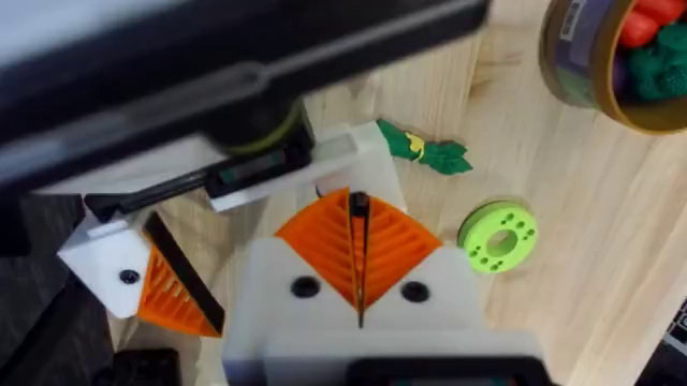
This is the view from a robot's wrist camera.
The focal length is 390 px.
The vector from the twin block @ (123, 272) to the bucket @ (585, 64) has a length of 0.357m.
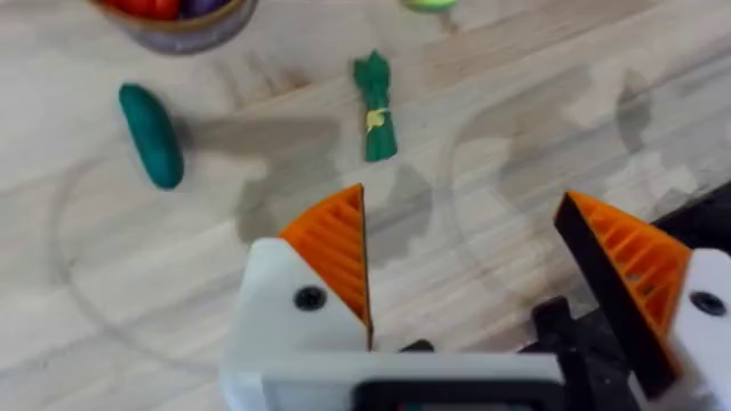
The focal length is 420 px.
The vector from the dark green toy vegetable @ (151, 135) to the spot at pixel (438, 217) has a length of 0.280m.
